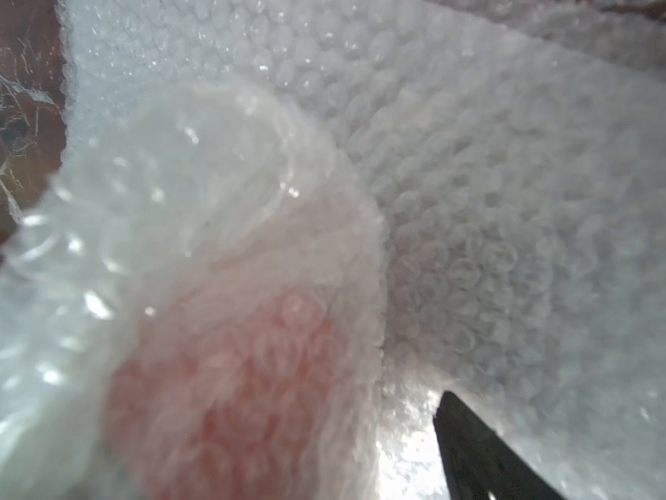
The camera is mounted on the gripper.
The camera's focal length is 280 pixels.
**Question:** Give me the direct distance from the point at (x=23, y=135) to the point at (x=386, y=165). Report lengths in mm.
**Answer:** 296 millimetres.

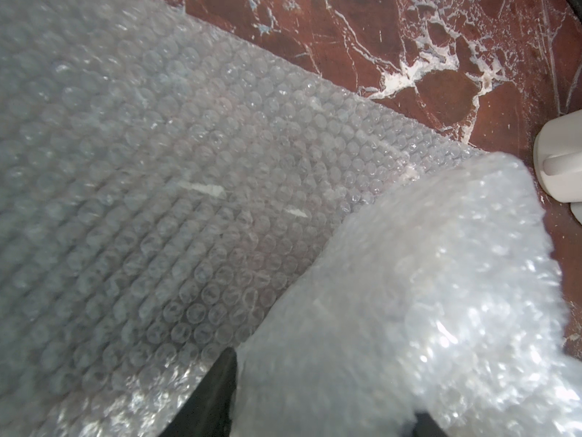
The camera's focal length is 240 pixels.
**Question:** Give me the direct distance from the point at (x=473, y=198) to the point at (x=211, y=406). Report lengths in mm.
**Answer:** 95 millimetres.

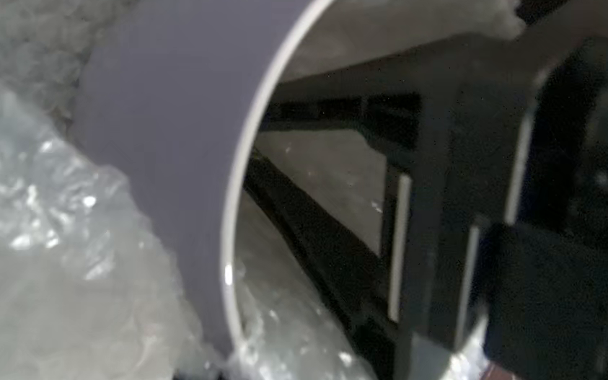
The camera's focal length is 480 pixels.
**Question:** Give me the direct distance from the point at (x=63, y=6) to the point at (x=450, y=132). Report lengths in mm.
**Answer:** 109 millimetres.

